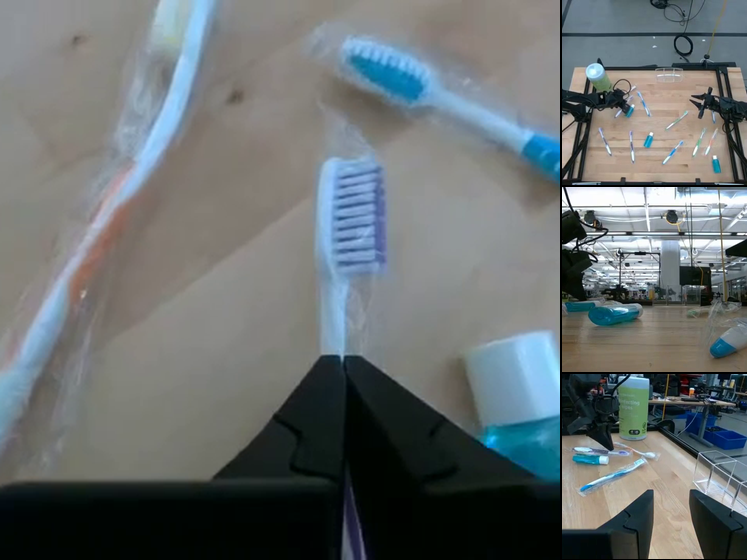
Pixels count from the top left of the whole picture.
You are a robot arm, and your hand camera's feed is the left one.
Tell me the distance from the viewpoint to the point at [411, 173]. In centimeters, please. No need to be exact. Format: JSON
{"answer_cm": 15}
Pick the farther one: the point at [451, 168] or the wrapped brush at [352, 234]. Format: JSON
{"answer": "point at [451, 168]"}
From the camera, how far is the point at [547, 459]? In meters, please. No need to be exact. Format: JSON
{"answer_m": 0.11}
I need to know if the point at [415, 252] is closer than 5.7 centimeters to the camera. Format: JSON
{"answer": false}
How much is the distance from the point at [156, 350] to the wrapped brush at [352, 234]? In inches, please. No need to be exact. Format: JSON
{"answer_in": 2}
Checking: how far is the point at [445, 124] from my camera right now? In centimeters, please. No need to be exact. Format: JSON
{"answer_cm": 15}
